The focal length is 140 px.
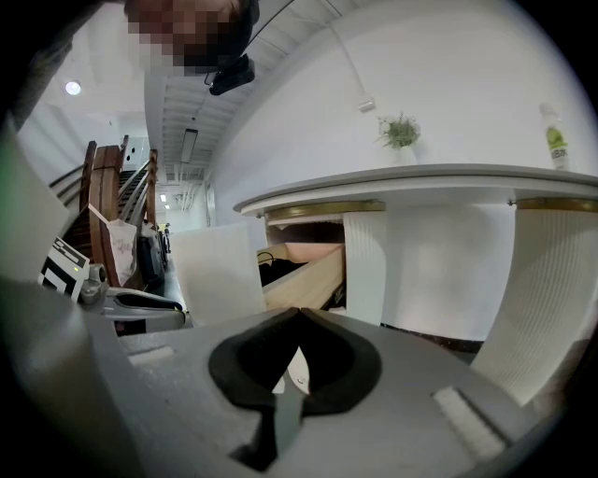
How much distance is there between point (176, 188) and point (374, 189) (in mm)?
5660

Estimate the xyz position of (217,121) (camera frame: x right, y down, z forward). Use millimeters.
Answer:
(-1391, -2001, 1774)

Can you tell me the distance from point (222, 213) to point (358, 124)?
7.869ft

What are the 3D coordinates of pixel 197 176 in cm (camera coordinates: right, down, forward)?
(-305.2, -189.5, 349.7)

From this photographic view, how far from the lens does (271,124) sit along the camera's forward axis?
110.5 centimetres

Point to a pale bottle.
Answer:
(555, 140)

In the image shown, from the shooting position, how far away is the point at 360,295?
31.0 centimetres

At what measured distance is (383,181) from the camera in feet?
0.552

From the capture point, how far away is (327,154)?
0.785m

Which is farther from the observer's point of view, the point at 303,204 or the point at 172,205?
the point at 172,205

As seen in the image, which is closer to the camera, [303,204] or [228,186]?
[303,204]

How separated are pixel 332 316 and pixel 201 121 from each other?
3068 mm

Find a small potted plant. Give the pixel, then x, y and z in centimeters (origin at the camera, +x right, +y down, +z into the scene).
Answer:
(401, 130), at (38.3, -41.5, 38.4)

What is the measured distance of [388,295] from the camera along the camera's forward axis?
2.127ft

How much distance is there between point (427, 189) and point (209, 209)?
3811 millimetres

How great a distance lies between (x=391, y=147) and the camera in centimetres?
44.9

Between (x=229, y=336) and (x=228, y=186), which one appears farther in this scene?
(x=228, y=186)

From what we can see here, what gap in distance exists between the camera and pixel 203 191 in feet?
11.298

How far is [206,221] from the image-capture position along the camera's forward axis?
3461mm
